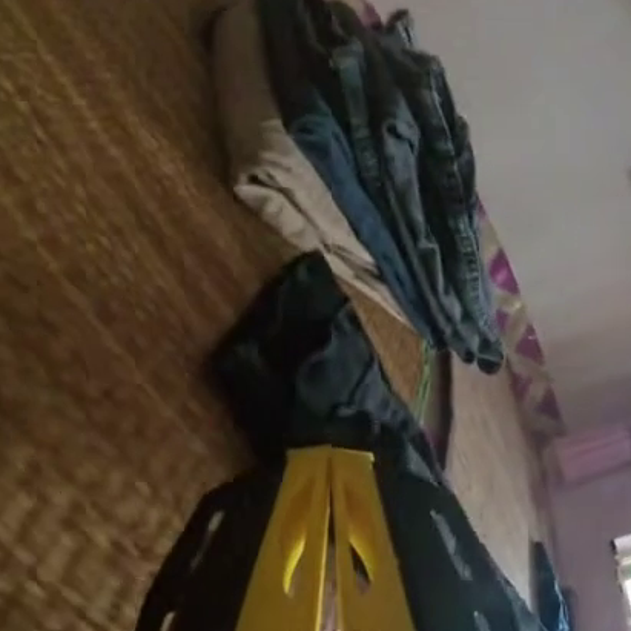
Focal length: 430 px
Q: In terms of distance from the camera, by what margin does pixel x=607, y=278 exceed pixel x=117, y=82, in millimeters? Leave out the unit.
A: 1607
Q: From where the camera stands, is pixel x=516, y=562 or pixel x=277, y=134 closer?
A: pixel x=277, y=134
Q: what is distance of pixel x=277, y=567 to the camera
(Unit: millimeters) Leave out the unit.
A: 74
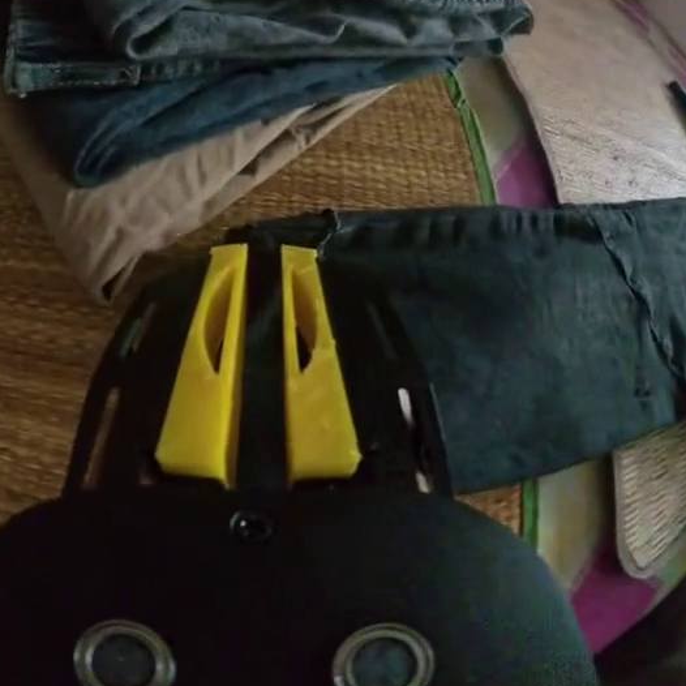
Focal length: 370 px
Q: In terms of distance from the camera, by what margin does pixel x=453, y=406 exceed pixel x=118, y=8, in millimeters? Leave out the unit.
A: 119
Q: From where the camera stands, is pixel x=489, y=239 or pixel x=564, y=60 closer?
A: pixel x=489, y=239
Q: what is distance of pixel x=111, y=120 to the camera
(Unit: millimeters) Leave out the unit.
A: 126
